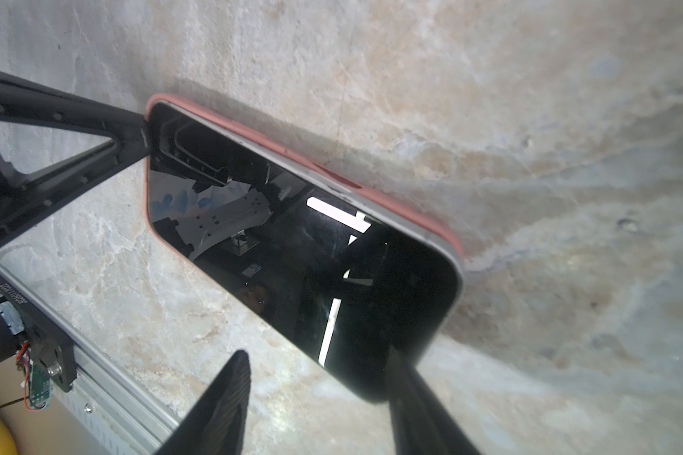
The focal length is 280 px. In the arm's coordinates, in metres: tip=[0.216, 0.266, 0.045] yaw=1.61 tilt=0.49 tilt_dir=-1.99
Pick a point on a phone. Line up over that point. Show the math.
Phone: pixel (343, 265)
Spot straight below the gripper: (337, 329)
Gap right in the picture ≈ 0.002 m
Gap up in the picture ≈ 0.027 m
Picture right, in the arm's axes = (cos(yaw), sin(yaw)) = (cos(1.61), sin(1.61)) = (-0.039, 0.999)
Picture up, in the arm's axes = (-sin(yaw), cos(yaw)) = (-0.999, -0.039)
Move = gap right × picture right + gap up × picture up = 0.002 × (-0.039, 0.999) + 0.027 × (-0.999, -0.039) = (-0.027, 0.001) m
New position = tip + move = (0.216, 0.266) + (-0.027, 0.001) = (0.189, 0.267) m
Length of the move = √((-0.027)² + 0.001²) = 0.027 m
Lined up to begin with (within 0.02 m)? 0.027 ≥ 0.02, so no
